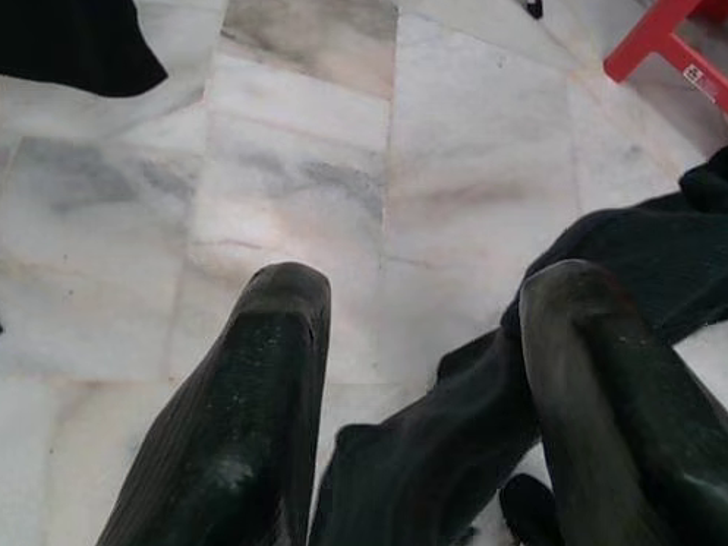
Operator: Estimate how far from the lens the surface at <598, 158> is.
[A] 60 inches
[B] 40 inches
[C] 27 inches
[D] 18 inches
Robot: [B] 40 inches
Operator: The surface at <30, 220> closer than the surface at <454, 2>?
[A] No
[B] Yes
Robot: [B] Yes
Operator: How far into the scene is the surface at <589, 16>, counting from the camera?
[A] 90 inches
[B] 46 inches
Robot: [B] 46 inches
Operator: What's the camera depth reading for the surface at <676, 54>?
[A] 27 inches
[B] 39 inches
Robot: [B] 39 inches
Operator: At what distance from the camera does the surface at <359, 147> appear?
[A] 5 inches
[B] 19 inches
[C] 37 inches
[D] 9 inches
Robot: [C] 37 inches
Operator: In this picture, how far from the camera is the surface at <608, 147>?
[A] 66 inches
[B] 25 inches
[C] 41 inches
[D] 15 inches
Robot: [C] 41 inches
